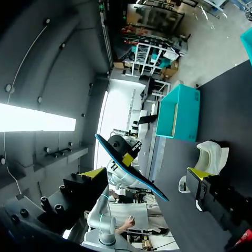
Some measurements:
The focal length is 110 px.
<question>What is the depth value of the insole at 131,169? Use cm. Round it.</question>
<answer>27 cm</answer>
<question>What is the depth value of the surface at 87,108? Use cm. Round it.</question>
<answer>510 cm</answer>
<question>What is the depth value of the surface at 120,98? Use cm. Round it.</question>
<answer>509 cm</answer>
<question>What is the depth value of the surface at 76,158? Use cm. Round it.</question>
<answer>385 cm</answer>
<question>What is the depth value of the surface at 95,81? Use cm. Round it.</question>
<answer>512 cm</answer>
